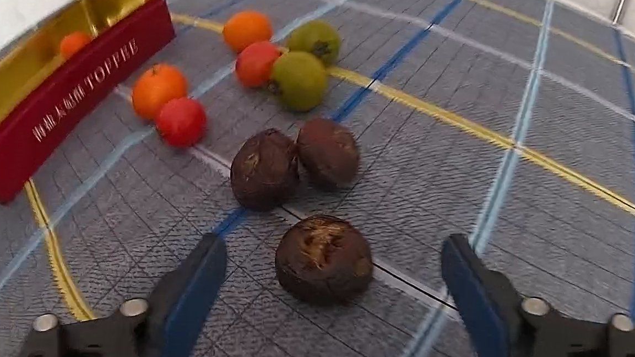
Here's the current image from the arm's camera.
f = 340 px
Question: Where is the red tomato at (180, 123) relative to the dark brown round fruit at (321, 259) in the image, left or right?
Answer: Left.

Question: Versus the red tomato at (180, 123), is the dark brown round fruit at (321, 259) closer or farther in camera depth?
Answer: Closer.

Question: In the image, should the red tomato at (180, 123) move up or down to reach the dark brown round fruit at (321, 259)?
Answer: Down.

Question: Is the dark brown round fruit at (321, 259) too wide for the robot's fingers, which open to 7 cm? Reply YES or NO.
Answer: NO.

